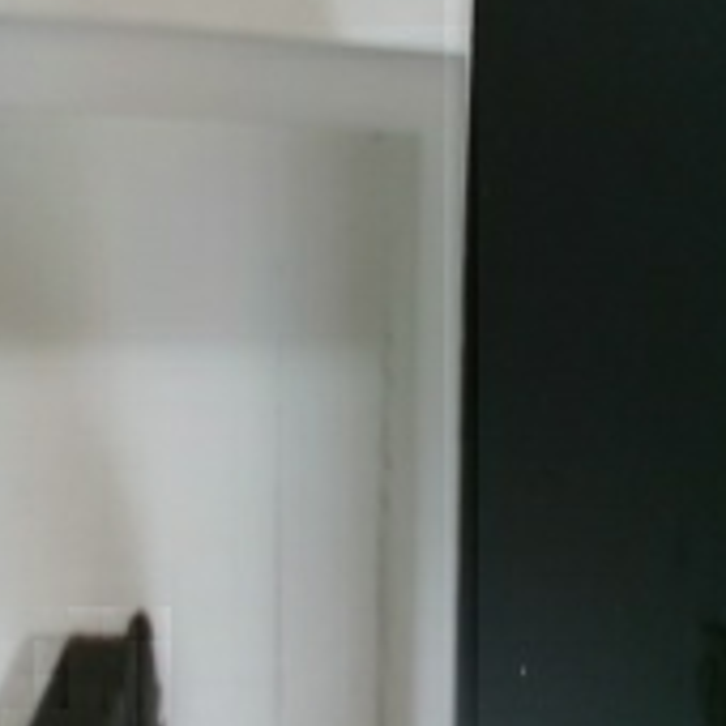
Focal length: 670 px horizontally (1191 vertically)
Which is closer: point x=676, y=403, point x=305, y=19? Tell me briefly.
=> Point x=305, y=19.
Need depth of point x=535, y=27 from the camera. Round it. Answer in a sentence.
=> I'd estimate 0.18 meters.
Find the distance between point x=535, y=27 and point x=544, y=681. Round it. Tell me briefly.
=> roughly 0.11 meters
Quick check: how far is point x=553, y=70 from point x=676, y=403? Round it. Tell me briefly.
=> roughly 0.07 meters
Need depth of point x=493, y=125 from the camera. Round it. Answer in a sentence.
=> Point x=493, y=125 sits about 0.18 meters away.
Depth to point x=553, y=70, please. Round it. Answer in a sentence.
=> The depth is 0.18 meters.
Does point x=514, y=83 sit beyond the 0.1 meters mark from the camera? Yes or no?
=> yes
